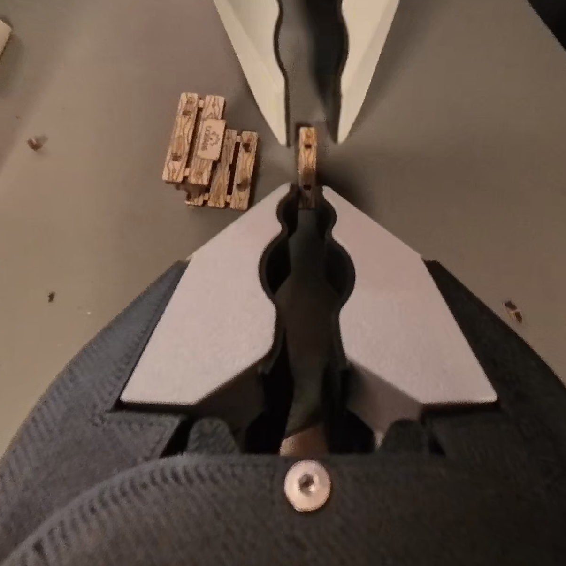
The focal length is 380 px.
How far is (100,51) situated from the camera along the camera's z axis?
0.547 ft

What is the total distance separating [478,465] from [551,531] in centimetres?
1.1

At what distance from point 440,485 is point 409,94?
158 mm

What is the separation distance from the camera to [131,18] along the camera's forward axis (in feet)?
0.552

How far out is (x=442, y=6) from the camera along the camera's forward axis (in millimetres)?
161

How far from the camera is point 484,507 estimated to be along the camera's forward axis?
0.168ft

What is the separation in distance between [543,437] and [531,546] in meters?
0.019

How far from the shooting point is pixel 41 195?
0.522 ft

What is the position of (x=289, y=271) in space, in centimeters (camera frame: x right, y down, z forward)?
(0.3, -0.5, 11.4)

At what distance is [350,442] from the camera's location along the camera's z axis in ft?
0.462

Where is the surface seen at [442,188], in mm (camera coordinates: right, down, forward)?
(68, -41, 150)

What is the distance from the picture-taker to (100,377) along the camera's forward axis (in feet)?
0.243

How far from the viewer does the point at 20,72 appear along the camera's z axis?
0.167 meters

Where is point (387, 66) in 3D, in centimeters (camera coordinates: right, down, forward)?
(4.9, -10.2, 15.9)

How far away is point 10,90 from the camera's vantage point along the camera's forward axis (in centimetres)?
16.6

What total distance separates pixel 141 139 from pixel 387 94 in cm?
11.1
